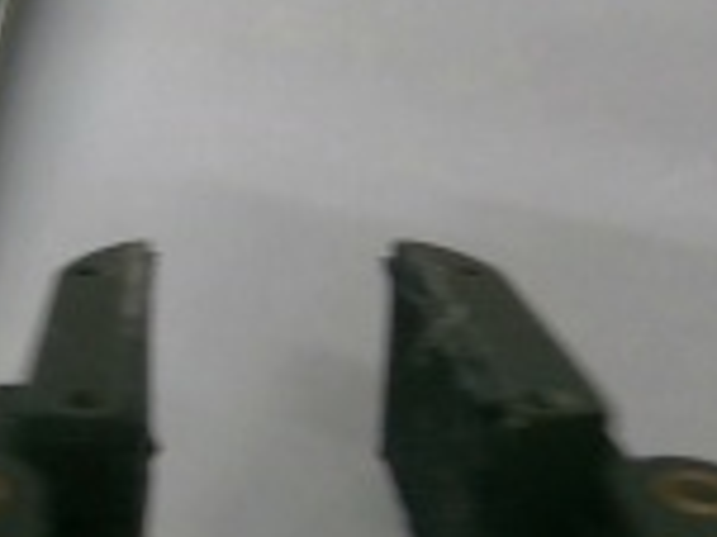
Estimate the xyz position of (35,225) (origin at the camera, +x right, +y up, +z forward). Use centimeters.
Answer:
(-4.6, 0.6, 14.1)

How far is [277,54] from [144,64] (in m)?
0.019

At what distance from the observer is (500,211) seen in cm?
13.7

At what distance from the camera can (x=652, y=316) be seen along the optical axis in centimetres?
13.2

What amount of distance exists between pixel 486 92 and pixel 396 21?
0.016 m

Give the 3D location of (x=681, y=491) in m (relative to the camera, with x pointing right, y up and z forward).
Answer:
(0.022, -0.015, 0.075)

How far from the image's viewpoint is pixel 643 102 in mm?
139

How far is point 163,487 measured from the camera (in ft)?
0.420

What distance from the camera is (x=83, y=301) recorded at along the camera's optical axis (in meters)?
0.090

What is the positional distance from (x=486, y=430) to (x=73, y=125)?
0.091 metres

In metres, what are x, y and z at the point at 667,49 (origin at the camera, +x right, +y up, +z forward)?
(0.039, 0.028, 0.141)

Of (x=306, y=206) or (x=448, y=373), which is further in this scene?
(x=306, y=206)

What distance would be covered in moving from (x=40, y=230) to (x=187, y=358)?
2.9cm

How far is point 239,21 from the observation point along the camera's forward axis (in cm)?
14.8

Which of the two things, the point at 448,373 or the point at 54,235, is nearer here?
the point at 448,373

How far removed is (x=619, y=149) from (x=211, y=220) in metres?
0.053

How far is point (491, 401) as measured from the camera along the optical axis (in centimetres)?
7.7

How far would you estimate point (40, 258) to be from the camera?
0.139m

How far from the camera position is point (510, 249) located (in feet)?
0.443
